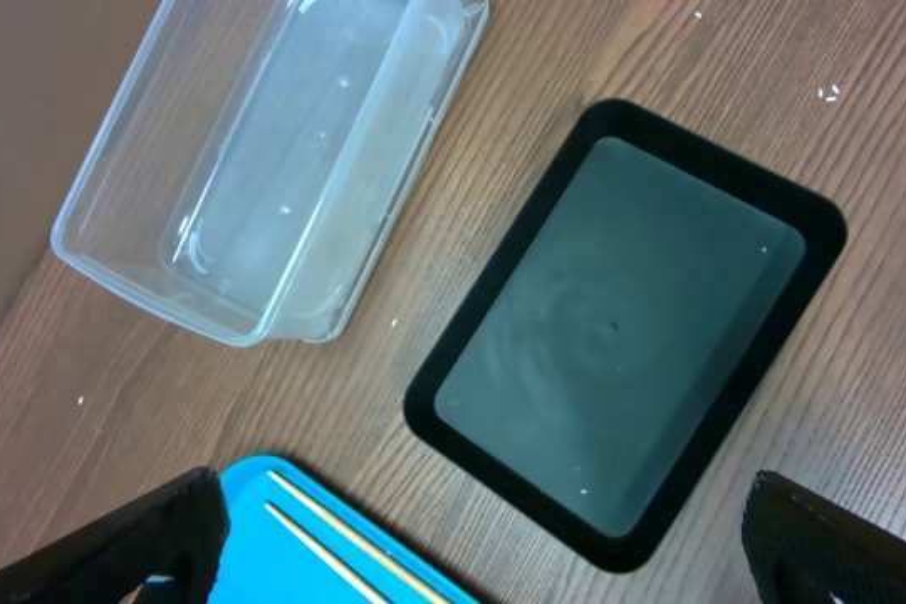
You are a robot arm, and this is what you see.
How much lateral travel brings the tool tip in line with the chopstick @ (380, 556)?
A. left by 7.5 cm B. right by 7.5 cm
A
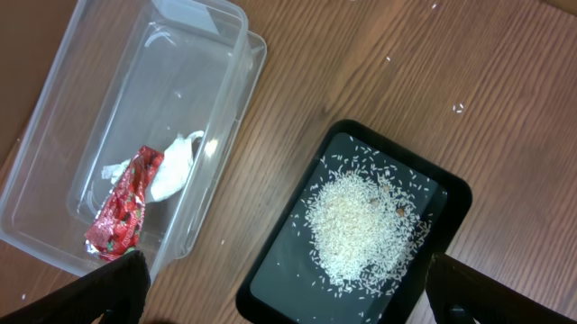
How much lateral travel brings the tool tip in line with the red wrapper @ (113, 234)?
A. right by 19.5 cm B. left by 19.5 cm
B
